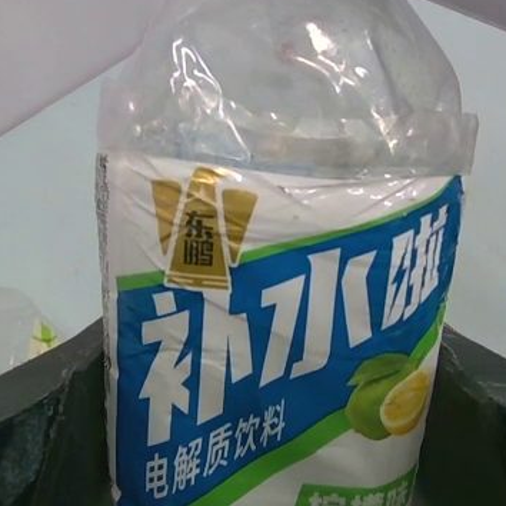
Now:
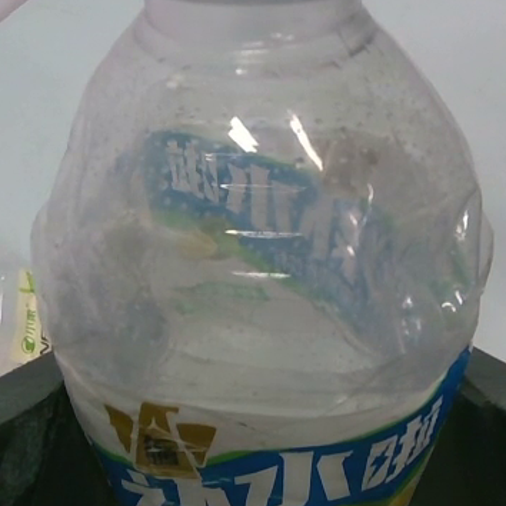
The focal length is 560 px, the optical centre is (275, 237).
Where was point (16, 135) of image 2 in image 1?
[37, 216]
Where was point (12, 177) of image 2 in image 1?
[28, 254]
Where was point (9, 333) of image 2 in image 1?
hidden
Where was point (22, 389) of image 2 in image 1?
on the gripper
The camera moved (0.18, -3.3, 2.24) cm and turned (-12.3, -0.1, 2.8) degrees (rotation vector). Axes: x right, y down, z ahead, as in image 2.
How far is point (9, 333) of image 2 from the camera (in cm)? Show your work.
Same point in image 1: hidden, so can't triangulate
Depth: about 28.5 cm
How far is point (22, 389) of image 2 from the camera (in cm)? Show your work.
Same point in image 1: it moves with the camera, so can't triangulate
Depth: about 8.5 cm
